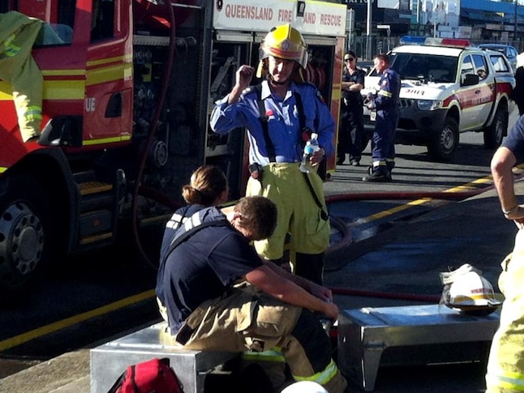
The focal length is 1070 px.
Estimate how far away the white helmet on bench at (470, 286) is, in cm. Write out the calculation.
Endpoints: (439, 302), (501, 302)
True size ≈ 32.6 cm
Apparent size = 501 - 439 = 62 px
Distance = focal length × true size / apparent size = 1070 × 32.6 / 62 = 562.6 cm
